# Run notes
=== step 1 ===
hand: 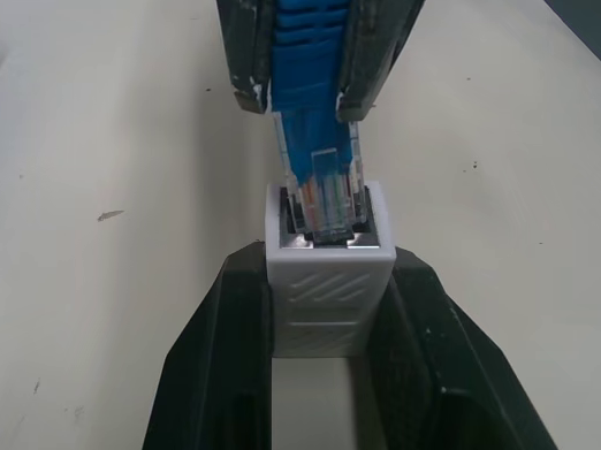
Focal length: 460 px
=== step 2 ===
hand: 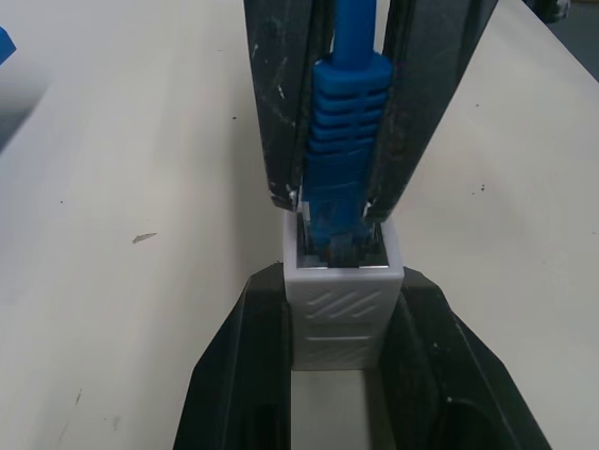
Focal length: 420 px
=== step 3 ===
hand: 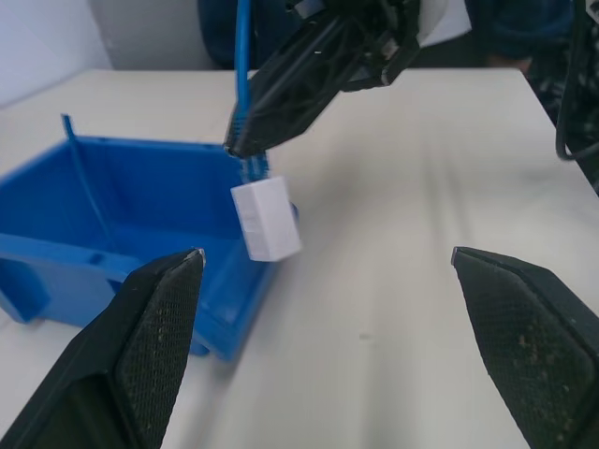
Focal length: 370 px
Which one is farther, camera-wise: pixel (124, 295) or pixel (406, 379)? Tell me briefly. Farther: pixel (406, 379)
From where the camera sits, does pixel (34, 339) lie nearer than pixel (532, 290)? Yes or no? No
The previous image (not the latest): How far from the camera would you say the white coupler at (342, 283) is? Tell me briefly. Estimated at 2.8 inches.
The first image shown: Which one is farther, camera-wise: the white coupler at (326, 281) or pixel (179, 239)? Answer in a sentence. Pixel (179, 239) is the more distant one.
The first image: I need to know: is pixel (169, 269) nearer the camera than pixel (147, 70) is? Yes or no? Yes
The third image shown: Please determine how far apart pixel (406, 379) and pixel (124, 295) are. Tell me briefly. roughly 6.5 inches
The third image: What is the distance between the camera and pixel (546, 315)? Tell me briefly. Maybe 2.6 inches.
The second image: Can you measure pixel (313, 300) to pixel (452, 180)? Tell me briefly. Estimated: 3.3 inches.
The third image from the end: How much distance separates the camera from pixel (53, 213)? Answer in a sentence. The depth is 4.7 inches.
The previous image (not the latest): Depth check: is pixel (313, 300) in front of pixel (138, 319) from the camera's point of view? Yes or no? Yes
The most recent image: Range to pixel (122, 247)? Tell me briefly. Roughly 10.8 inches.
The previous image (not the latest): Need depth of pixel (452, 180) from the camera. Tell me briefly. Roughly 5.4 inches from the viewpoint.
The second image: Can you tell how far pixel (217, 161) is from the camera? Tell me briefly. Somewhere near 5.8 inches.
